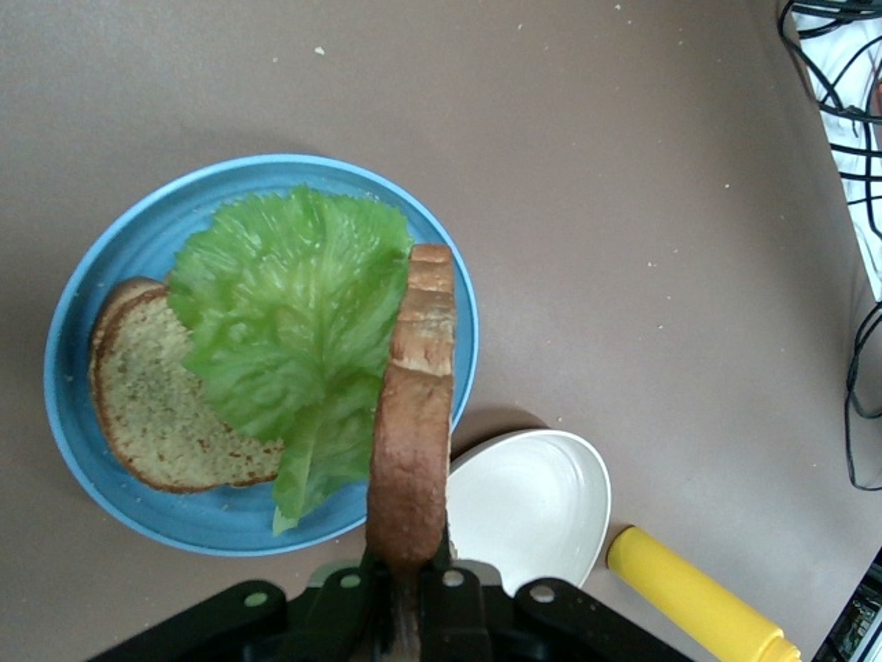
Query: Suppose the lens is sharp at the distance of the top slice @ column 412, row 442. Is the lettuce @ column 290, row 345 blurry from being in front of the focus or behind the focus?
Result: behind the focus
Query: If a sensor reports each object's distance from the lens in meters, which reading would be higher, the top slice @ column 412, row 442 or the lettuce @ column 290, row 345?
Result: the lettuce
